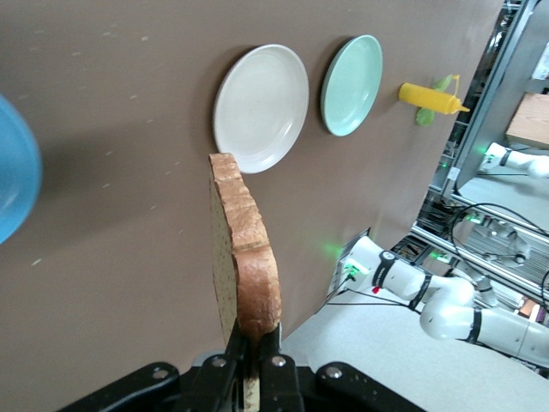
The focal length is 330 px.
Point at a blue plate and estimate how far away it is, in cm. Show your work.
Pixel: (353, 76)
Opposite edges: (334, 133), (367, 35)
Size in the image = √((367 − 334)² + (133 − 35)²) = 103 px
Real size ≈ 19.6 cm
Distance from the camera = focal length × real size / size in the image = 330 × 19.6 / 103 = 62.8 cm
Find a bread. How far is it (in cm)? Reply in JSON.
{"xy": [244, 263], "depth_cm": 13.7}
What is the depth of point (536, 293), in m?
1.402
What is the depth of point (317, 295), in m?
1.130
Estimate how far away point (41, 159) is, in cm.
34.0
